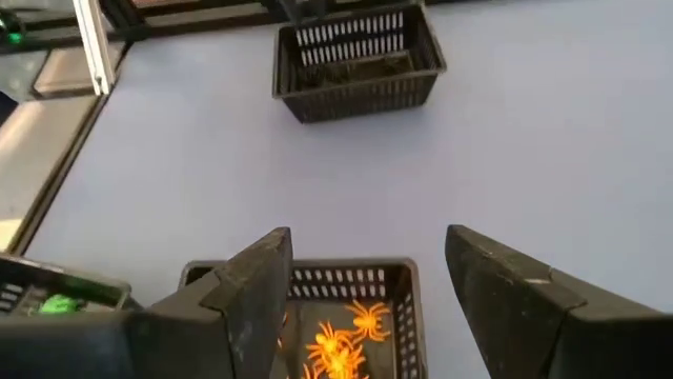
Pixel 160,245 is how far from the camera? Answer in metres.
=> about 0.305m
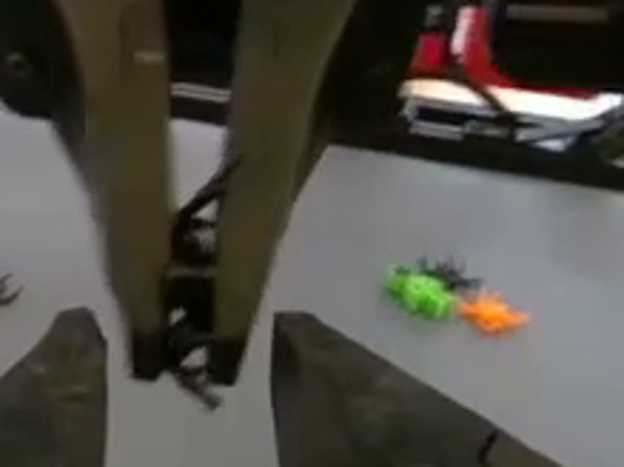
Pixel 468,345 is how far from the camera? Answer in metres.
=> about 0.446m
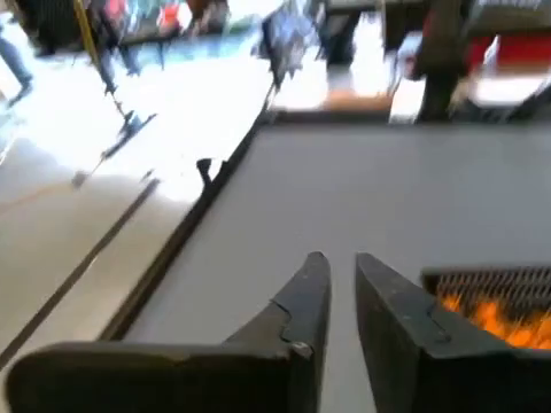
Pixel 114,208 is how far from the camera? Answer in metres.
=> about 2.251m
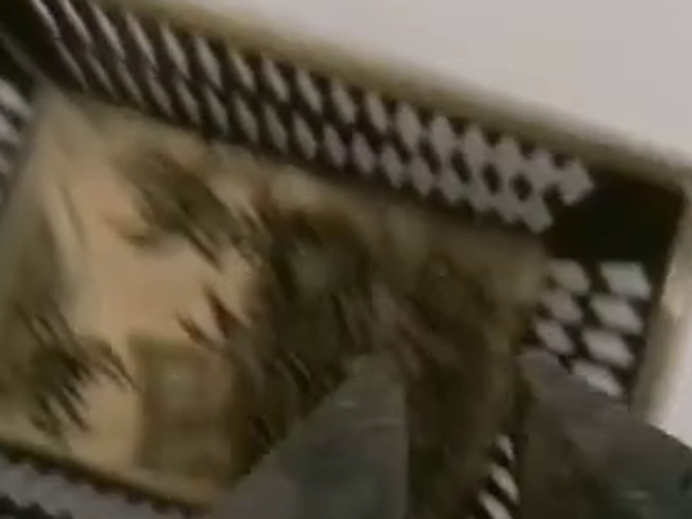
Pixel 311,73 is how far from the camera? Answer in metres.
=> about 0.149m
